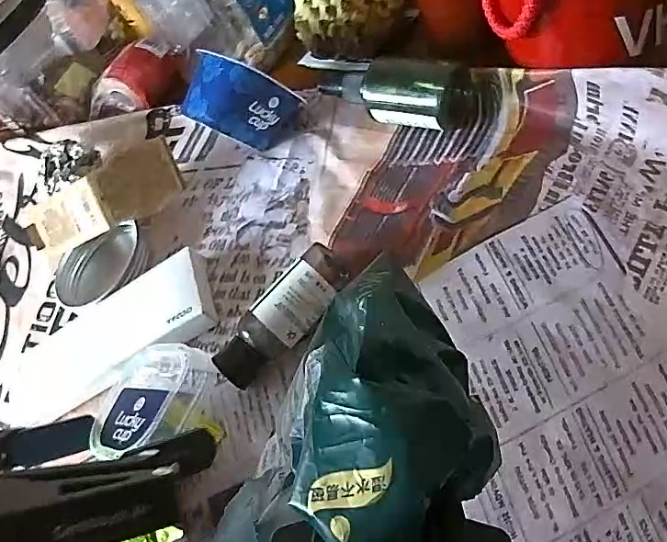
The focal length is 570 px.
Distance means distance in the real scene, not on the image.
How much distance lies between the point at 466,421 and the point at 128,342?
243 millimetres

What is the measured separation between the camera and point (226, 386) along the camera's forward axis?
27.4 centimetres

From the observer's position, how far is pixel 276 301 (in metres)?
0.260

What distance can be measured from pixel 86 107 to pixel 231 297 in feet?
0.848

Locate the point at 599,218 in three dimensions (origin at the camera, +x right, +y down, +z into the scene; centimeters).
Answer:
(12.5, -2.8, 24.7)

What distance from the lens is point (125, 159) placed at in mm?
333

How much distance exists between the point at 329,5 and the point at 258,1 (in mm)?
73

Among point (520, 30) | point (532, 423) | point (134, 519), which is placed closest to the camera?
point (134, 519)

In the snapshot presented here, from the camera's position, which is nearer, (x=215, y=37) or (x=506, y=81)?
(x=506, y=81)

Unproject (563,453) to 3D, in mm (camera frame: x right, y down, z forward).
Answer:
(89, 70, 198)

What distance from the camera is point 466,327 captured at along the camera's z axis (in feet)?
0.797

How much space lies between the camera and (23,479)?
145 millimetres

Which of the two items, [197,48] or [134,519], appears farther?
[197,48]

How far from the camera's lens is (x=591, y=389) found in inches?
8.16

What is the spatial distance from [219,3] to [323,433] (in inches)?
13.85

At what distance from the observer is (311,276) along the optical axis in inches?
10.18

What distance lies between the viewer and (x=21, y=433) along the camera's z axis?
0.234 m

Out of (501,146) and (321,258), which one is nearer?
(321,258)

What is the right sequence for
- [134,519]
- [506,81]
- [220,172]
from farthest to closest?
[220,172] → [506,81] → [134,519]

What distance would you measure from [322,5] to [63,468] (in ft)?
0.982

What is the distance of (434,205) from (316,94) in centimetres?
13.6

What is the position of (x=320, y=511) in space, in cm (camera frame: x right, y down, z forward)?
(-0.3, 3.9, 8.6)

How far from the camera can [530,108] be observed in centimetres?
29.2
